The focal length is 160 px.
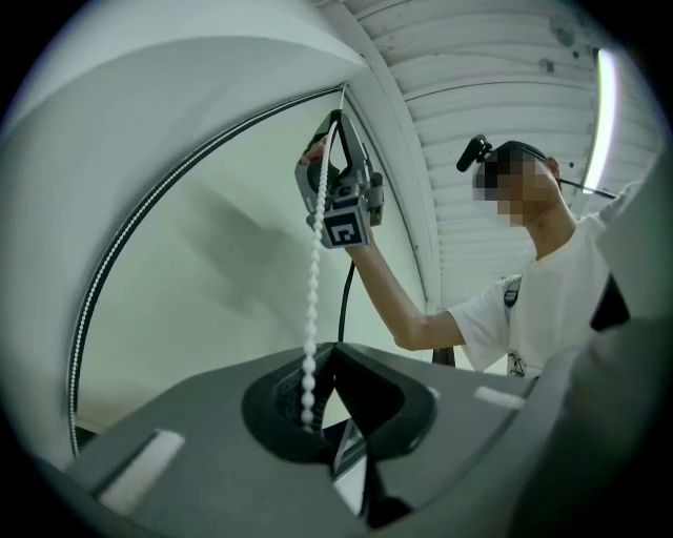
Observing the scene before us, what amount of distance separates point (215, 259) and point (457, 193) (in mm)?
1847

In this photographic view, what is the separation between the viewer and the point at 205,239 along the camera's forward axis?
0.655 ft

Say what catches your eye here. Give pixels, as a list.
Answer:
- chain (313, 263)

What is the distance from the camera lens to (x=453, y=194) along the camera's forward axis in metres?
1.26

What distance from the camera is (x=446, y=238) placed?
1750 mm

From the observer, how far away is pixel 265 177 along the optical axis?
0.29 m

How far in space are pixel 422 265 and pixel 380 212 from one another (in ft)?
6.71

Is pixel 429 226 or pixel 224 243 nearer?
pixel 224 243

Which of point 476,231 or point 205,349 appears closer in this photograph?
point 205,349

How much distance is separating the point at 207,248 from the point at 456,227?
2145mm

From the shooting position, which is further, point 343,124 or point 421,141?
point 421,141

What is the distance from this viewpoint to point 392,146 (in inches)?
36.54

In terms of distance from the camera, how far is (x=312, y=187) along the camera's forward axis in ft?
0.60

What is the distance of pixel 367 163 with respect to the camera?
8.03 inches

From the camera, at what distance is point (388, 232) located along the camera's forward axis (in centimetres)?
99.2

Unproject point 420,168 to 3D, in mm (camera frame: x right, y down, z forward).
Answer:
(682, -786, 1071)

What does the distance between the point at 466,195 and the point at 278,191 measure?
5.727 ft

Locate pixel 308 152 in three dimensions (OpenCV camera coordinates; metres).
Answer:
(-0.033, -0.140, 0.170)
